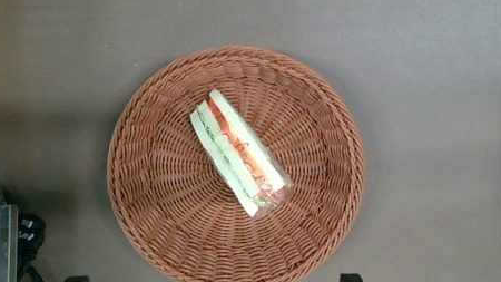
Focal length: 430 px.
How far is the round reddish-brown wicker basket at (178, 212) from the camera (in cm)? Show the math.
Physical size ≈ 28.9 cm
Opposite edges: (108, 169), (363, 169)
Size in the image = 363 − 108 = 255 px
Depth = focal length × physical size / size in the image = 430 × 28.9 / 255 = 48.7 cm
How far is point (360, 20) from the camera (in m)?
0.530
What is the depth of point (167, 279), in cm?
55.7
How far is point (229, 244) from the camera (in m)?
0.542
